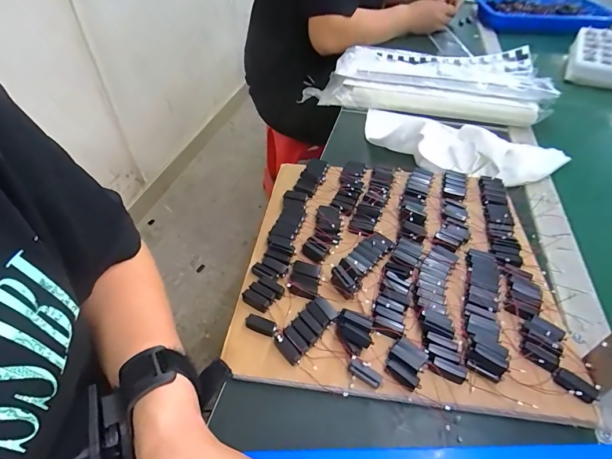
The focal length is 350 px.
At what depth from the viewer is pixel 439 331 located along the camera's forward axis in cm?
31.2

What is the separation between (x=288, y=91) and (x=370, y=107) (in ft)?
1.453

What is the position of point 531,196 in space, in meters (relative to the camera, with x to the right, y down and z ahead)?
(0.298, -0.043, 0.463)

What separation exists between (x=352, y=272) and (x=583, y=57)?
0.807 m

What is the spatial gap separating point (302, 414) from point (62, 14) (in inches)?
51.38

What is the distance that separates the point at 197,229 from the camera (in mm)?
1419

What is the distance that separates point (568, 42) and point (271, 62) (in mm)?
863

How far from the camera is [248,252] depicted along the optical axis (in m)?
1.368

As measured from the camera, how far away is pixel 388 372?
0.293 meters

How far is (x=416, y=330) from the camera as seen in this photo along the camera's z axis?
0.326 meters

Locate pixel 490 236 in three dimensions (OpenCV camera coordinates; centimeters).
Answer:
(21.4, 0.8, 40.6)

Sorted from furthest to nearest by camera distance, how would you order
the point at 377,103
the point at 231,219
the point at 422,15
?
1. the point at 231,219
2. the point at 422,15
3. the point at 377,103

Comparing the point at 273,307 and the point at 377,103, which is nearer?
the point at 273,307

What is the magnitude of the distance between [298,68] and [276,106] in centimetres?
15.3

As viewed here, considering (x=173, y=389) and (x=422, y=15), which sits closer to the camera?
(x=173, y=389)

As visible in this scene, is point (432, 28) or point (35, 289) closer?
point (35, 289)

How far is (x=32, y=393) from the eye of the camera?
0.189 metres

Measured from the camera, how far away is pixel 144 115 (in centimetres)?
144.0

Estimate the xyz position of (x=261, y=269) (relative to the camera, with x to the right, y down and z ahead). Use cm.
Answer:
(-4.6, 4.2, 36.6)

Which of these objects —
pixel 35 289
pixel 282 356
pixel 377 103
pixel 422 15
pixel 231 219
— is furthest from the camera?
pixel 231 219

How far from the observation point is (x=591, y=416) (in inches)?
10.81

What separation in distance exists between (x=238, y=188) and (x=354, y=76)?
1007mm

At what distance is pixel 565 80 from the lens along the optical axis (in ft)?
2.533
